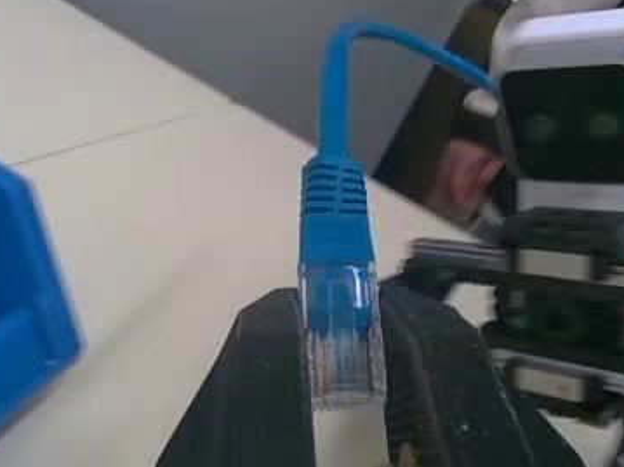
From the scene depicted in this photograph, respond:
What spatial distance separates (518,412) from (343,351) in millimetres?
30

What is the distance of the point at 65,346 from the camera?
0.795 ft

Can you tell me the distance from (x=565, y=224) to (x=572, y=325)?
0.030 m

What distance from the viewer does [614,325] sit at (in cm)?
20.1

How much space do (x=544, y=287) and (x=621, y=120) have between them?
0.052 metres

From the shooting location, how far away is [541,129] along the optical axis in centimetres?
20.0

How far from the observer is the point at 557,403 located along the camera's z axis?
21.5 centimetres

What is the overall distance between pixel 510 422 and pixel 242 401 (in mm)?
26

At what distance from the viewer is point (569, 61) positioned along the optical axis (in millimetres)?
186

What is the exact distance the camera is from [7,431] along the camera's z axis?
0.242 meters

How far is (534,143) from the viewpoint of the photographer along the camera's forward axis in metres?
0.204

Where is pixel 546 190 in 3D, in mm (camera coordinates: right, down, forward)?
(71, -13, 211)

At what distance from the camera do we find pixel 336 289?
0.101 metres

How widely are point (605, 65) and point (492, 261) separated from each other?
6.7 centimetres

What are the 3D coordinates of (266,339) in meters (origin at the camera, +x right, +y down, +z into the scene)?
(-0.005, 0.012, 0.080)

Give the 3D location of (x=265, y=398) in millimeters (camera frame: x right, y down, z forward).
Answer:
(-5, 17, 69)

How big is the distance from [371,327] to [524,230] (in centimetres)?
12.5

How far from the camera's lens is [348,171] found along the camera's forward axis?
0.390 feet
